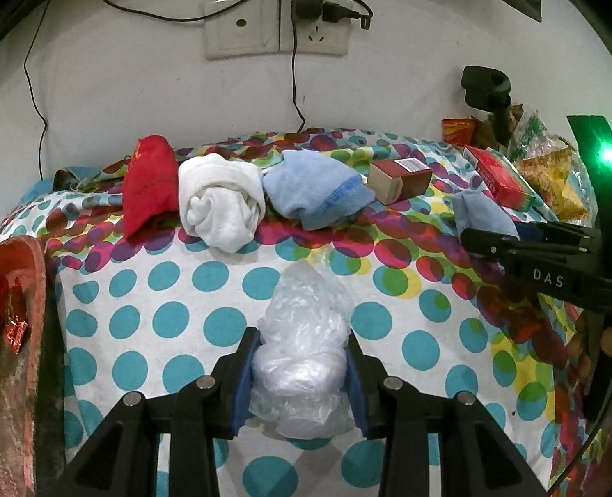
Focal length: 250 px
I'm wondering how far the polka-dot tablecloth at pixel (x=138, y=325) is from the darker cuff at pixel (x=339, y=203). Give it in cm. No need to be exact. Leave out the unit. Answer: 14
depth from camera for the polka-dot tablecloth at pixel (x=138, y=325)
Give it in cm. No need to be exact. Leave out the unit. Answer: 12
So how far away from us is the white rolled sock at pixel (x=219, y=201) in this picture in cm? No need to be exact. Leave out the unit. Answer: 14
